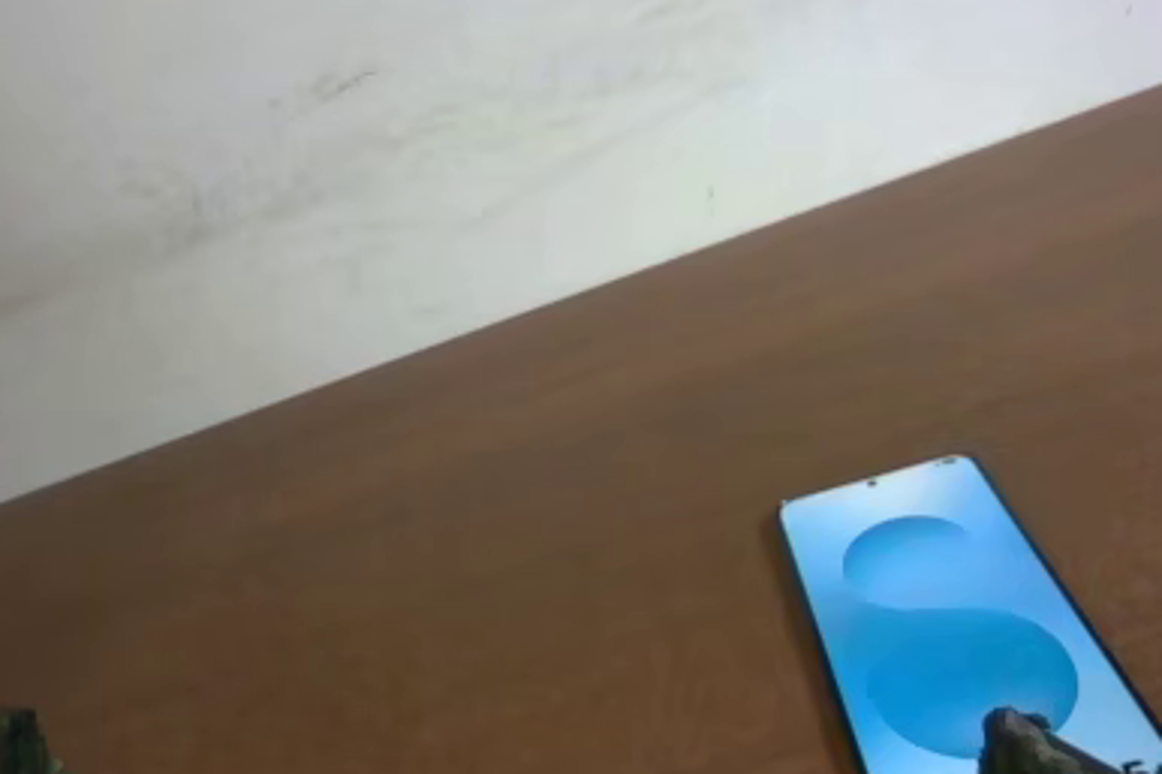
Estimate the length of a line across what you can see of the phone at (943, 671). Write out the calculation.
Physical size ≈ 7.5 cm
Edges: (840, 705), (1089, 624)
Size in the image = √((1089 − 840)² + (705 − 624)²) = 262 px
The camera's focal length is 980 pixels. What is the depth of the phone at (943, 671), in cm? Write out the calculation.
Depth = focal length × physical size / size in the image = 980 × 7.5 / 262 = 28.1 cm
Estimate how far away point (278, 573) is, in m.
0.47
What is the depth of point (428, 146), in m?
0.58
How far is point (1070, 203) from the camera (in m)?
0.51
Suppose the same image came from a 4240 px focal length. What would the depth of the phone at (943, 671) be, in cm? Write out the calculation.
Depth = focal length × physical size / size in the image = 4240 × 7.5 / 262 = 121.4 cm
